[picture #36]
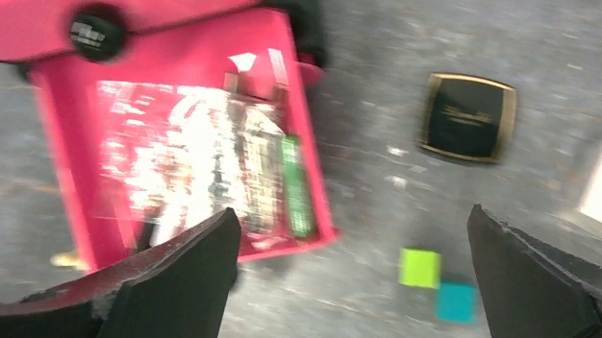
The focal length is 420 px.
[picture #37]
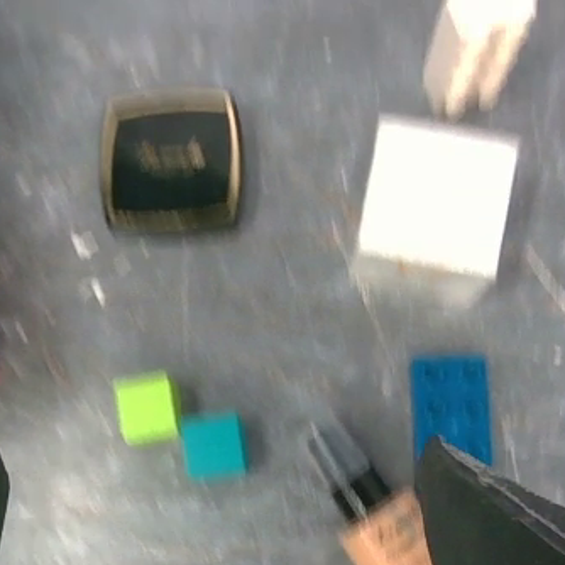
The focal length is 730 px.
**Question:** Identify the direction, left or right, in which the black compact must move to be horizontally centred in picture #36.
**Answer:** Left.

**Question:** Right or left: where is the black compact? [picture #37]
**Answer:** Left.

